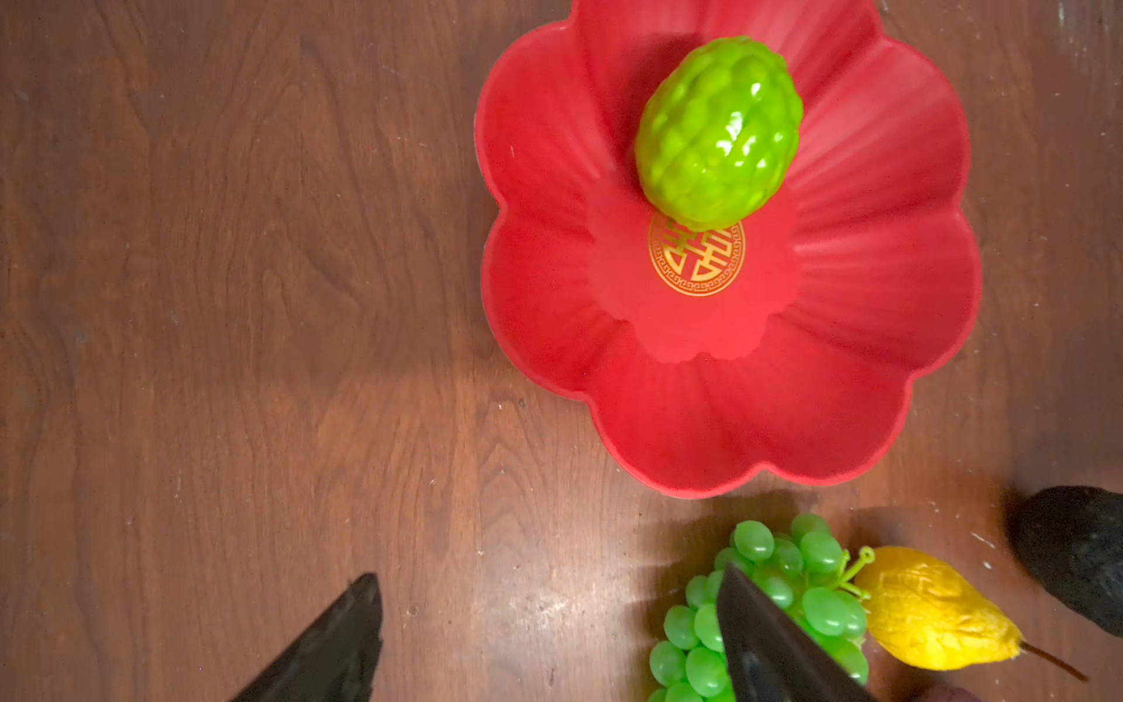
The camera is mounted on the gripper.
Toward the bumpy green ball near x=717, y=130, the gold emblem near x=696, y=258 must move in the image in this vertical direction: up.
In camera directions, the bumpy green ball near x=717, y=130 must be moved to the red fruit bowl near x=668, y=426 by 1 in to the left, 5 in down and 1 in forward.
